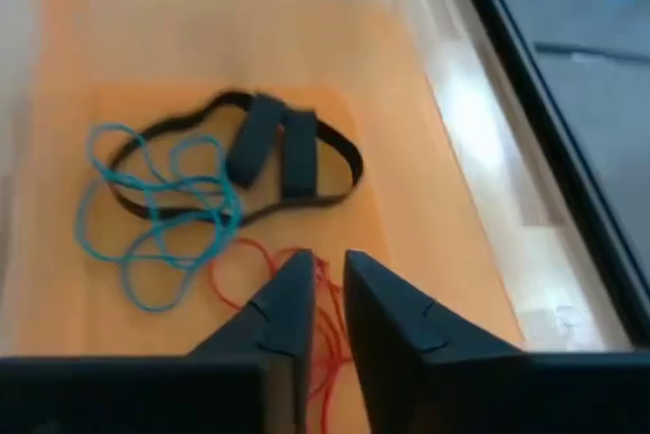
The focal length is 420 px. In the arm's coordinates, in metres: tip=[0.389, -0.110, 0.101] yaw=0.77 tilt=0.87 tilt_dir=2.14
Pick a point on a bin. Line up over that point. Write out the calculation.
Bin: pixel (427, 189)
Spot straight below the gripper: (263, 342)
Gap right in the picture ≈ 0.106 m
Gap up in the picture ≈ 0.102 m
Picture right, in the arm's axes = (cos(yaw), sin(yaw)) = (cos(0.77), sin(0.77)) = (0.718, 0.696)
Picture up, in the arm's axes = (-sin(yaw), cos(yaw)) = (-0.696, 0.718)
Move = gap right × picture right + gap up × picture up = 0.106 × (0.718, 0.696) + 0.102 × (-0.696, 0.718) = (0.005, 0.147) m
Target = tip + move = (0.389, -0.110) + (0.005, 0.147) = (0.394, 0.037) m
Length of the move = √(0.005² + 0.147²) = 0.147 m
Lined up to begin with (within 0.02 m)? 0.147 ≥ 0.02, so no
